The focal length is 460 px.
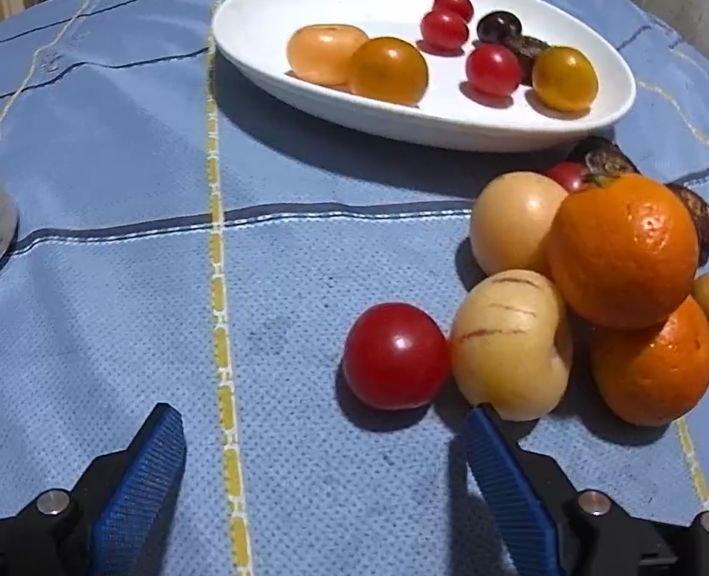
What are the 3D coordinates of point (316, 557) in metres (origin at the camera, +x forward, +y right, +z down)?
(0.109, -0.009, 0.073)

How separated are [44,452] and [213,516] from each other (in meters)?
0.061

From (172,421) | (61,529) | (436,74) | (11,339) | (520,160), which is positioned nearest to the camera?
(61,529)

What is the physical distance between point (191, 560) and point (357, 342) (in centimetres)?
7.8

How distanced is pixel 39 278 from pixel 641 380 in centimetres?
21.9

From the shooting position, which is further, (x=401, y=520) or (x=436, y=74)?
(x=436, y=74)

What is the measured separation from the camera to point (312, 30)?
204mm

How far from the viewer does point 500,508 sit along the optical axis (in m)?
0.089

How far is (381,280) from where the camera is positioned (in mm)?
163

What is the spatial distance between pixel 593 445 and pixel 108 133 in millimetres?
261

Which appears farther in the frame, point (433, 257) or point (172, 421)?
point (433, 257)

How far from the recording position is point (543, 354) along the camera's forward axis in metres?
0.113

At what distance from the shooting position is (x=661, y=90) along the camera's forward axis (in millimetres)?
263

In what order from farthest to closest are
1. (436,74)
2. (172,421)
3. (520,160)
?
(436,74) → (520,160) → (172,421)

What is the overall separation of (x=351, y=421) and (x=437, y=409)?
2.7 cm

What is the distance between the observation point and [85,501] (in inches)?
2.73

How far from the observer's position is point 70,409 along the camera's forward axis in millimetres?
126

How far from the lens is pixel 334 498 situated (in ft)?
0.391

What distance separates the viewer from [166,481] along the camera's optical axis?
0.332 ft

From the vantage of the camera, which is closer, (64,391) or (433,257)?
(64,391)

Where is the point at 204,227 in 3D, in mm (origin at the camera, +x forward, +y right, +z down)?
(173, -59, -24)

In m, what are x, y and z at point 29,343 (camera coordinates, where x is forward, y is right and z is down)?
(0.138, -0.120, 0.021)

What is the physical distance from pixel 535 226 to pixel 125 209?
0.161 metres
